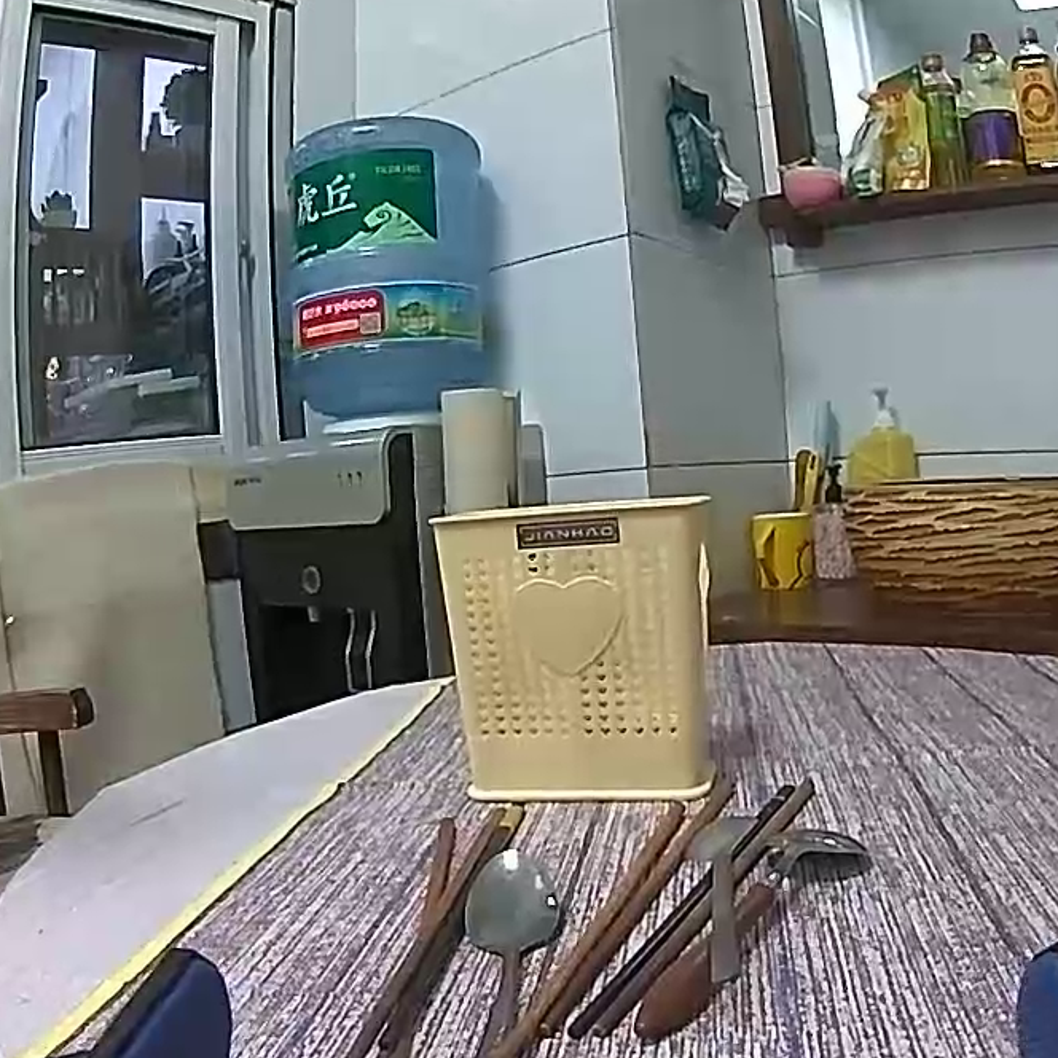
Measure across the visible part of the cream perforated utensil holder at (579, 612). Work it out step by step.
Physical span: about 13.1 cm
Edge pixels: (455, 661), (706, 646)
Apparent span = sqrt((706 - 455)^2 + (661 - 646)^2) = 251 px
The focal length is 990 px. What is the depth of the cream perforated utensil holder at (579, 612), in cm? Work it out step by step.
Distance = focal length * physical span / apparent span = 990 * 13.1 / 251 = 51.7 cm
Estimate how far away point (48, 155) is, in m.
1.005
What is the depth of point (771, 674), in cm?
78.9
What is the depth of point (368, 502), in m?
1.050
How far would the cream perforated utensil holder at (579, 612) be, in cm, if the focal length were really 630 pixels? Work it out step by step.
Distance = focal length * physical span / apparent span = 630 * 13.1 / 251 = 32.9 cm
